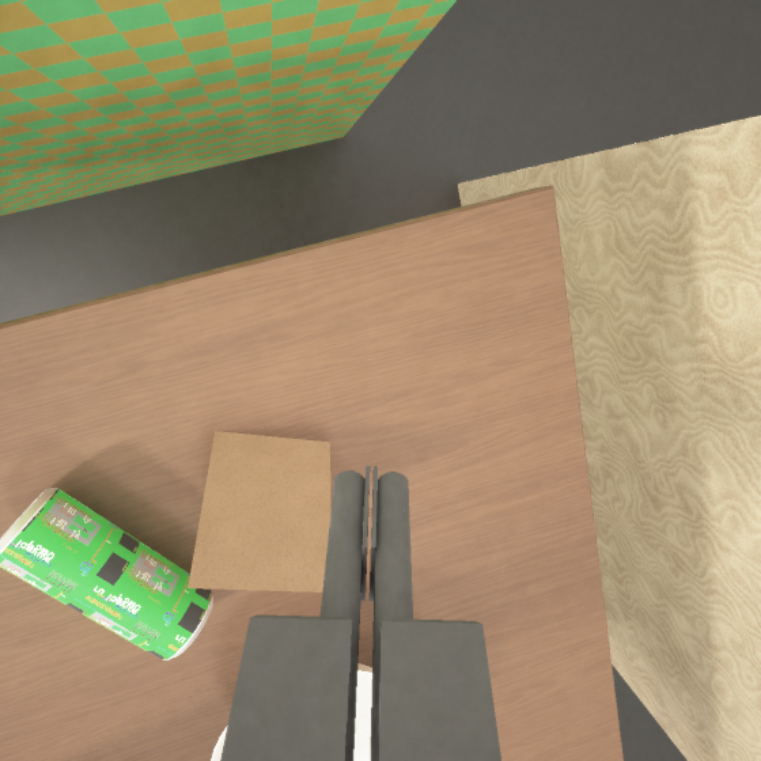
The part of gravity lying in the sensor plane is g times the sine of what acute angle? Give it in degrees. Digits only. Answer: 20
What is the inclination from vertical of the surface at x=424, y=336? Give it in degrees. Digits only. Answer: 90
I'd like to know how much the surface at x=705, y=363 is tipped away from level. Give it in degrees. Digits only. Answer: 90
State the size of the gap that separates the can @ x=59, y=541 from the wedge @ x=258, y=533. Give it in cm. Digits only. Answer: 3.9
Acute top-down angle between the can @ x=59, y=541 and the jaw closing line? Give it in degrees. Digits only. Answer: 43
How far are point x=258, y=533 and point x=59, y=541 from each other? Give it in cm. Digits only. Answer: 11.9
